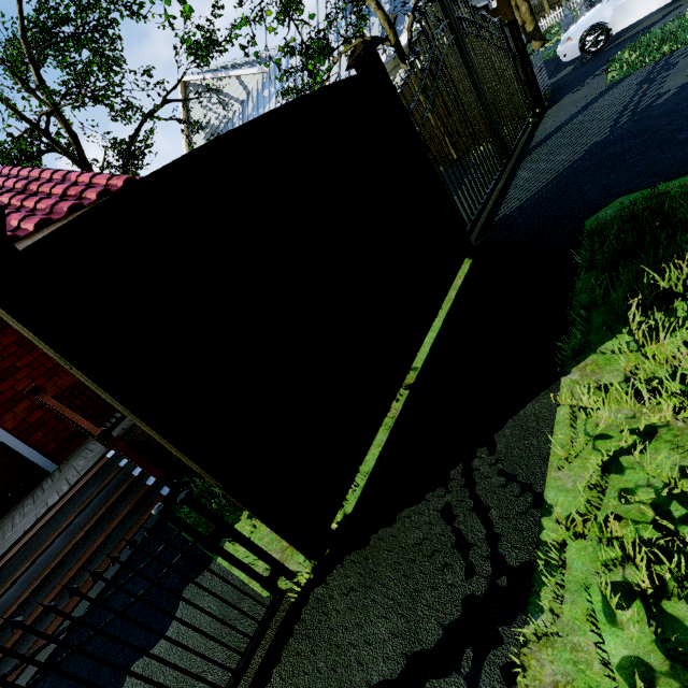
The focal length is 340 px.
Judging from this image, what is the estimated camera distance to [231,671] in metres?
1.98

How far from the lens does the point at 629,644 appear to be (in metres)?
1.31

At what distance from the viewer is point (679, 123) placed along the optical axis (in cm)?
409

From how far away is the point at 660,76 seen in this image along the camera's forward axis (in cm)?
560

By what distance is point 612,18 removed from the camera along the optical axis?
922 centimetres

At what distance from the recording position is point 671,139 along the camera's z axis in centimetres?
393

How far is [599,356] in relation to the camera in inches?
91.7

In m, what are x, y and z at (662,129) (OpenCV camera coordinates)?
(3.91, -2.63, 4.21)

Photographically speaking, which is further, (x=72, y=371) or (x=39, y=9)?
(x=39, y=9)

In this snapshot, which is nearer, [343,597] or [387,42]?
[343,597]

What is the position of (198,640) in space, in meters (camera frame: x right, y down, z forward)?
(-1.03, 2.09, 2.43)

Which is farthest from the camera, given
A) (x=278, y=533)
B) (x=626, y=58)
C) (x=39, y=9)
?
(x=39, y=9)

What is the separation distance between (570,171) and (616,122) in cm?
139

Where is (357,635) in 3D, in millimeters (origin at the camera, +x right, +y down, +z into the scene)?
(73, 1592, 1877)

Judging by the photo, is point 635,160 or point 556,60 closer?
point 635,160

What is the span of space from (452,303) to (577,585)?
2.90 m

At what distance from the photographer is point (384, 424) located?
308 cm

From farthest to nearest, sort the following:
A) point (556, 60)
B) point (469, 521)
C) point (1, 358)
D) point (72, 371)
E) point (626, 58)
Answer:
1. point (556, 60)
2. point (626, 58)
3. point (1, 358)
4. point (469, 521)
5. point (72, 371)

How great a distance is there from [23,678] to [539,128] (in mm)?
11309

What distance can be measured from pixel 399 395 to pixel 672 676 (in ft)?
7.31

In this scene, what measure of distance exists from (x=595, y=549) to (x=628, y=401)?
856mm

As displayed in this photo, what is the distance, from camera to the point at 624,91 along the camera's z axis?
604 centimetres

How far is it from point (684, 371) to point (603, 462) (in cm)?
63
